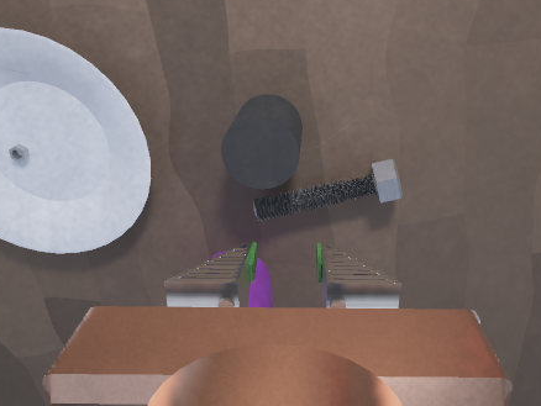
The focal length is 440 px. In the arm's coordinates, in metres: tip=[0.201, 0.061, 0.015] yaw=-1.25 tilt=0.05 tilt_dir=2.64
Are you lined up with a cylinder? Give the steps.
Cylinder: at (263, 142)
Going straight down, the gripper lands at: (298, 151)
Error right in the picture: about -0.017 m
Error up in the picture: about 0.022 m
Picture right, in the arm's axes = (cos(yaw), sin(yaw)) = (cos(-1.25), sin(-1.25)) = (0.315, -0.949)
Picture up, in the arm's axes = (-sin(yaw), cos(yaw)) = (0.949, 0.315)
Move = error right * picture right + error up * picture up = -0.017 * (0.315, -0.949) + 0.022 * (0.949, 0.315) = (0.016, 0.023) m
New position = tip + move = (0.201, 0.061) + (0.016, 0.023) = (0.217, 0.084) m
Length of the move = sqrt(0.016^2 + 0.023^2) = 0.028 m
Lined up (within 0.02 m)? 0.028 >= 0.02, so no
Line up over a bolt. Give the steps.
Bolt: at (334, 193)
Going straight down, the gripper lands at: (298, 151)
Error right in the picture: about 0.023 m
Error up in the picture: about -0.020 m
Picture right, in the arm's axes = (cos(yaw), sin(yaw)) = (cos(-1.25), sin(-1.25)) = (0.315, -0.949)
Picture up, in the arm's axes = (-sin(yaw), cos(yaw)) = (0.949, 0.315)
Move = error right * picture right + error up * picture up = 0.023 * (0.315, -0.949) + (-0.020) * (0.949, 0.315) = (-0.012, -0.028) m
New position = tip + move = (0.201, 0.061) + (-0.012, -0.028) = (0.189, 0.033) m
Length of the move = sqrt((-0.012)^2 + (-0.028)^2) = 0.030 m
Already lined up (within 0.02 m)? 0.030 >= 0.02, so no
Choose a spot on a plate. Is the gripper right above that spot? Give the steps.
Plate: at (41, 114)
Going straight down, the gripper lands at: (298, 151)
Error right in the picture: about -0.162 m
Error up in the picture: about 0.023 m
Picture right, in the arm's axes = (cos(yaw), sin(yaw)) = (cos(-1.25), sin(-1.25)) = (0.315, -0.949)
Picture up, in the arm's axes = (-sin(yaw), cos(yaw)) = (0.949, 0.315)
Move = error right * picture right + error up * picture up = -0.162 * (0.315, -0.949) + 0.023 * (0.949, 0.315) = (-0.029, 0.161) m
New position = tip + move = (0.201, 0.061) + (-0.029, 0.161) = (0.172, 0.222) m
Length of the move = sqrt((-0.029)^2 + 0.161^2) = 0.164 m
Lined up (within 0.02 m)? 0.164 >= 0.02, so no
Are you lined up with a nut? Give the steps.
Nut: at (16, 154)
Going straight down, the gripper lands at: (298, 151)
Error right in the picture: about -0.185 m
Error up in the picture: about -0.004 m
Picture right, in the arm's axes = (cos(yaw), sin(yaw)) = (cos(-1.25), sin(-1.25)) = (0.315, -0.949)
Picture up, in the arm's axes = (-sin(yaw), cos(yaw)) = (0.949, 0.315)
Move = error right * picture right + error up * picture up = -0.185 * (0.315, -0.949) + (-0.004) * (0.949, 0.315) = (-0.062, 0.174) m
New position = tip + move = (0.201, 0.061) + (-0.062, 0.174) = (0.139, 0.235) m
Length of the move = sqrt((-0.062)^2 + 0.174^2) = 0.185 m
Lined up (within 0.02 m)? 0.185 >= 0.02, so no
